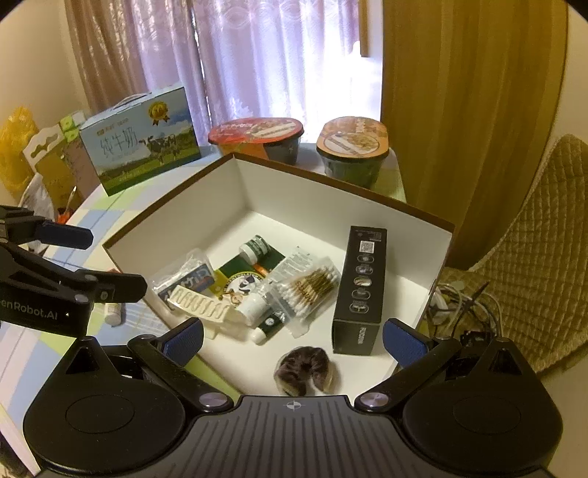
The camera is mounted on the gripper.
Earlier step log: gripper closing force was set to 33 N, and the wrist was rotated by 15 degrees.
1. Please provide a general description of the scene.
An open box with a white interior stands on a table and holds a tall black carton, a dark scrunchie, small bottles and several plastic-wrapped items. Two lidded tubs and a carton with a cow picture stand behind it, near a curtained window. Black gripper parts occupy the foreground, and a woven chair is at the right.
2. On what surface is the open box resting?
A table with a pastel checked covering.
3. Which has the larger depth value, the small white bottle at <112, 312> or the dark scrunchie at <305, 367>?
The small white bottle.
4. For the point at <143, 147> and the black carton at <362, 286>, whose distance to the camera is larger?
The point at <143, 147>.
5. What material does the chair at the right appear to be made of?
Woven wicker or rattan.
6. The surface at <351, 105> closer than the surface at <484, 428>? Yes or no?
No.
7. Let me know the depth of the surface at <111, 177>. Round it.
22 in.
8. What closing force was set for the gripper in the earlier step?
The gripper closing force was set to 33 N.
